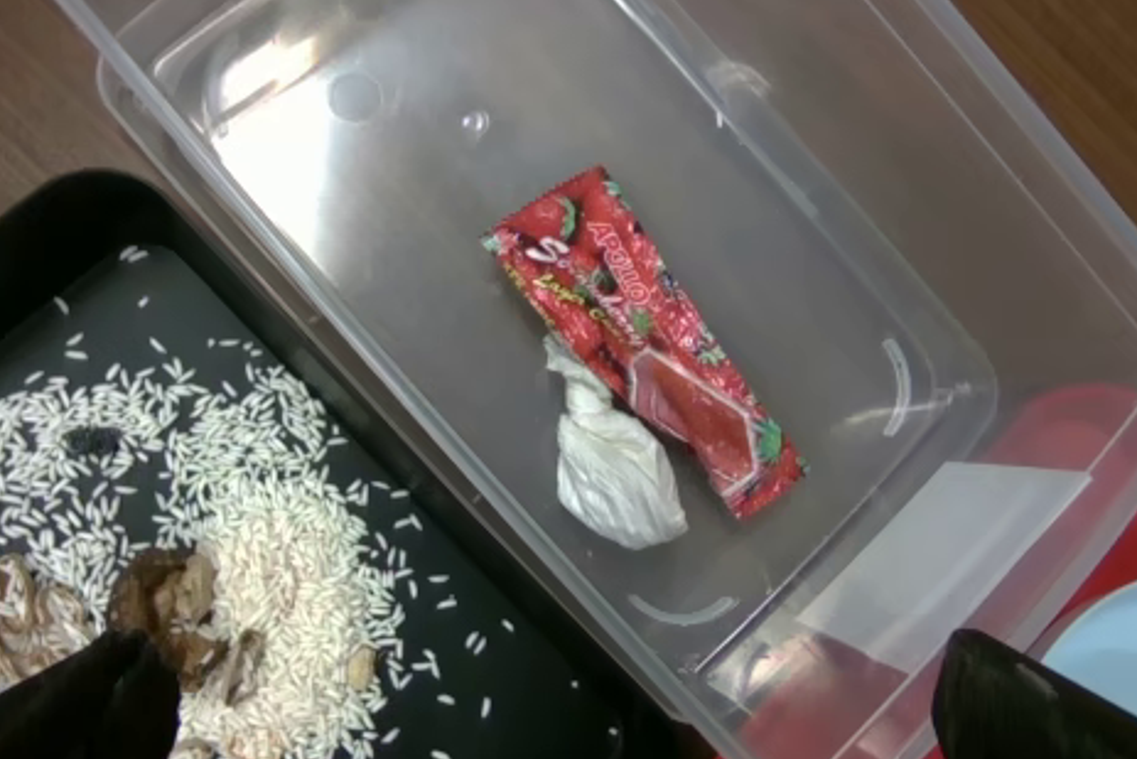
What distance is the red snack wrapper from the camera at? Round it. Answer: 28cm
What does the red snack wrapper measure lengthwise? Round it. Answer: 13cm
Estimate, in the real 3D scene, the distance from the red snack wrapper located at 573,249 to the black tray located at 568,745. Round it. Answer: 17cm
